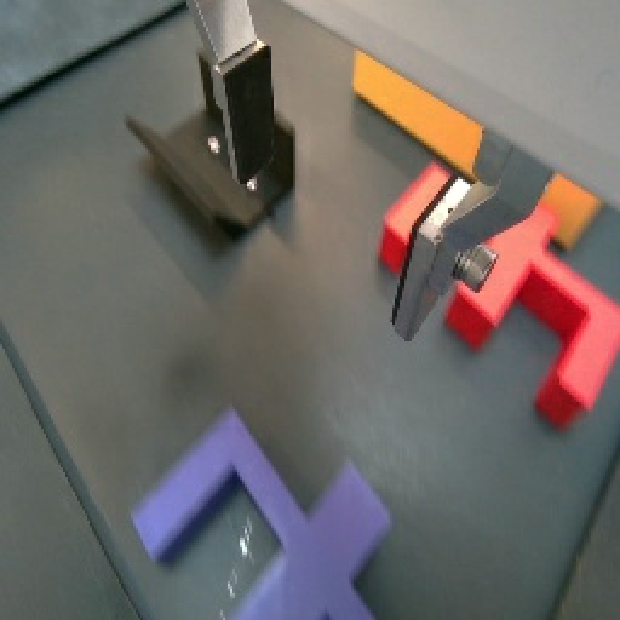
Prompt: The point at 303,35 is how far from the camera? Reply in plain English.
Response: That's 44.3 cm.

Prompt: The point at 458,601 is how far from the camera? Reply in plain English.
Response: That's 20.7 cm.

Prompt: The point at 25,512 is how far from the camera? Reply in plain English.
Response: That's 19.9 cm.

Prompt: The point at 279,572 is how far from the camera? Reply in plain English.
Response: That's 18.6 cm.

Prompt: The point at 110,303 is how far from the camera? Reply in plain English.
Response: That's 28.4 cm.

